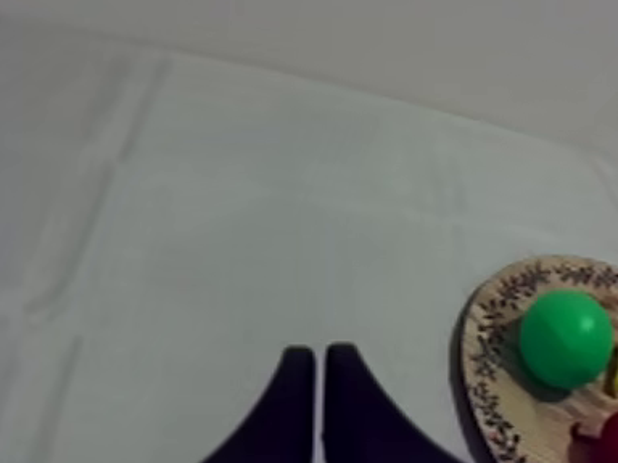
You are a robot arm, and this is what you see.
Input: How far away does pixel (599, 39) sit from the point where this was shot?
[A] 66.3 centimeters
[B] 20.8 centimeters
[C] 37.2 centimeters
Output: A
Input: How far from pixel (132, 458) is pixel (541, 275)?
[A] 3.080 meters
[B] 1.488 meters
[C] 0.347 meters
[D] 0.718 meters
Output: C
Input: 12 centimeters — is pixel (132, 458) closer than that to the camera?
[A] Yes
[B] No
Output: B
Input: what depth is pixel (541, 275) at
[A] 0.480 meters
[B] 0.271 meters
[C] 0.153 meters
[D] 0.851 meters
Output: A
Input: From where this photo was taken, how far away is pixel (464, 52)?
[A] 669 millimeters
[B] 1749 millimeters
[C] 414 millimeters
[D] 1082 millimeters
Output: A
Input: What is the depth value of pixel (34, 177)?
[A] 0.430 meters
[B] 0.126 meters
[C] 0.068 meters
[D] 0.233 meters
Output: A
